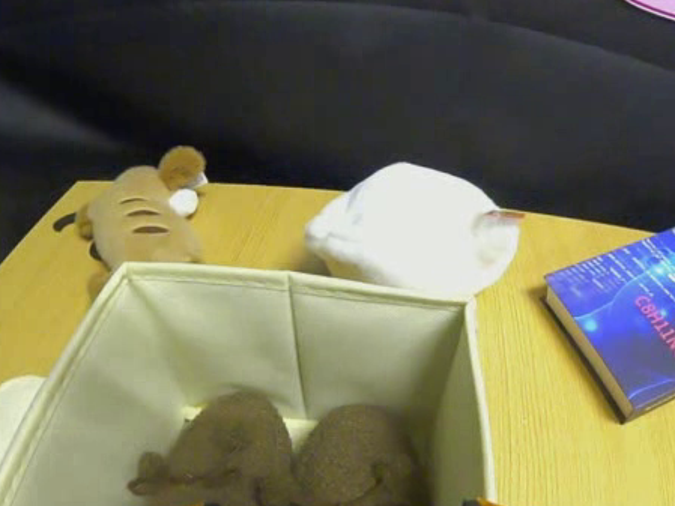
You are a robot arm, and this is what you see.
Input: Find the real distance, not the image one, between the spot at <151, 314> and the open storage box seen at <83, 389>.
Output: About 7.4 cm
Input: What's the camera's distance to the open storage box seen at <83, 389>?
Output: About 21.6 cm
Input: Compute the depth of the small plush toy seen at <140, 215> in camera coordinates.
Output: About 48.5 cm
Input: Can you see whether the spot at <257, 177> or the spot at <151, 314> is farther from the camera?
Output: The spot at <257, 177>
Input: Estimate the camera's range to the spot at <35, 485>.
Output: About 16.6 cm
Input: Am I right that the spot at <448, 335> is closer to the camera than the spot at <609, 263>, or not? Return a boolean.
Output: True
